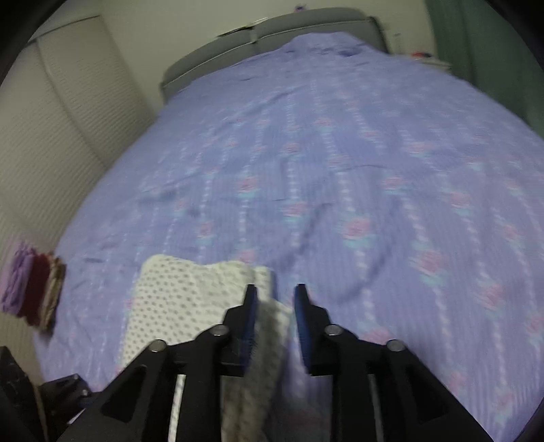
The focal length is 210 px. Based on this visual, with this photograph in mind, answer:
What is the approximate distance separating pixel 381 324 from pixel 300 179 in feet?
0.483

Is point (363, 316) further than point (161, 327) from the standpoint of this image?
No

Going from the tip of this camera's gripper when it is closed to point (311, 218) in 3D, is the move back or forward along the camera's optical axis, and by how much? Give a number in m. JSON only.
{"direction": "forward", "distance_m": 0.040}

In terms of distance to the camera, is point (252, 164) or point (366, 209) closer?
point (366, 209)

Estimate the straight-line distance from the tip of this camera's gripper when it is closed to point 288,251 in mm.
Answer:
40

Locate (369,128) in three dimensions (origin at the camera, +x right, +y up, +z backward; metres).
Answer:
(0.116, 0.129, -0.213)

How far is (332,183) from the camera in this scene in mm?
182

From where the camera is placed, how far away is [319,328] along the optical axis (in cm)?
8.2

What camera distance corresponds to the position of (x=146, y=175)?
370 millimetres

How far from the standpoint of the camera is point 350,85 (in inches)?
12.58

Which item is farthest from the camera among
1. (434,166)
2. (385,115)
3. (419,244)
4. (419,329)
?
(385,115)

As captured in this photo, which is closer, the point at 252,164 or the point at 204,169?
the point at 252,164

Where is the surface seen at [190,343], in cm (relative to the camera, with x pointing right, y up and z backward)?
(-3.4, -4.5, -7.2)

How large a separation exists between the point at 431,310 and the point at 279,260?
117 millimetres

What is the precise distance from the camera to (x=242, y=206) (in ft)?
0.670

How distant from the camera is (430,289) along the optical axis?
10.5 cm

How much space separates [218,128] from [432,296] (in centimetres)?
41.2

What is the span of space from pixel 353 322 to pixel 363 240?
0.059 m

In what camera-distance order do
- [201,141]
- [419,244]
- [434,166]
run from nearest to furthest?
[419,244] → [434,166] → [201,141]

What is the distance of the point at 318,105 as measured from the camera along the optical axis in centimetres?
29.3

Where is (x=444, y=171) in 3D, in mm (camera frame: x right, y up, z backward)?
(160, 59, -144)

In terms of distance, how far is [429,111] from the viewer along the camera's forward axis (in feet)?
0.678

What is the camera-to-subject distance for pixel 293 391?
0.096 m

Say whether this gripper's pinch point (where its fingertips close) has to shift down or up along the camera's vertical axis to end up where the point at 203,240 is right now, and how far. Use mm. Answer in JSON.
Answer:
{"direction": "up", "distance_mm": 30}

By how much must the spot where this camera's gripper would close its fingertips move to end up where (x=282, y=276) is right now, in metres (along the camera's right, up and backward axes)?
(0.004, 0.006, -0.022)

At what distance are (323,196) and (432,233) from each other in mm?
97

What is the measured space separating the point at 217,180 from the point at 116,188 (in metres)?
0.436
